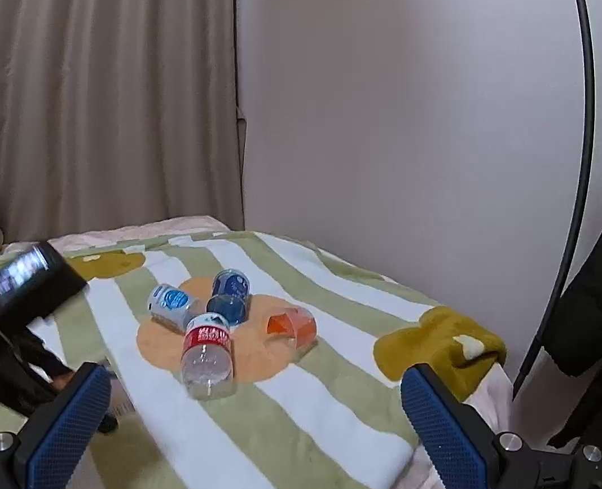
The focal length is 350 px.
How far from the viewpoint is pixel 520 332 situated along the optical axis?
0.589 metres

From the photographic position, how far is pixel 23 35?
72.3cm

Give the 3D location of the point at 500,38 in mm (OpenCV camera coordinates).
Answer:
(401, -399, 506)

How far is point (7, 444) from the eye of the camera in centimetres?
5.1

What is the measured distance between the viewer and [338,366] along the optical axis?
408 millimetres

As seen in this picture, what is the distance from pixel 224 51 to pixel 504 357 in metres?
1.296

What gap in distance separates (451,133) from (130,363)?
71.3cm

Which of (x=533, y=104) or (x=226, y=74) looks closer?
(x=533, y=104)

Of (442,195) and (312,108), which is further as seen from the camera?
(312,108)

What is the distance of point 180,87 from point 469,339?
1204 mm

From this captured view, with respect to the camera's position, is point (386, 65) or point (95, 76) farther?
point (95, 76)

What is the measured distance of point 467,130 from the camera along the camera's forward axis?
2.049 ft

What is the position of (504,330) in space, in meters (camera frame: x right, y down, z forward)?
(0.430, 0.168, 0.621)

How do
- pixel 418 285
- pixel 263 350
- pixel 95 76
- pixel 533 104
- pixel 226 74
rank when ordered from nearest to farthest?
pixel 263 350 → pixel 533 104 → pixel 418 285 → pixel 95 76 → pixel 226 74

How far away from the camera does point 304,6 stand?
87.6cm

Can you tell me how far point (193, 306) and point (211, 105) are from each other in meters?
0.994

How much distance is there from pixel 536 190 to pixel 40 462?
28.08 inches

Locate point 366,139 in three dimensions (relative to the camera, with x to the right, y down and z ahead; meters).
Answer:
(0.169, -0.265, 0.842)

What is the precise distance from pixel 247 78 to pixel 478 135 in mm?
883

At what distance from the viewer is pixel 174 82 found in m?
1.125

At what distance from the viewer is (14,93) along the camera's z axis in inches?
30.47

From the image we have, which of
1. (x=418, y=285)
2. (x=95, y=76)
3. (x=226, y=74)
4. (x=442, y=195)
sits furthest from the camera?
(x=226, y=74)

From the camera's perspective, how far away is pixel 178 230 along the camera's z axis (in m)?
0.996
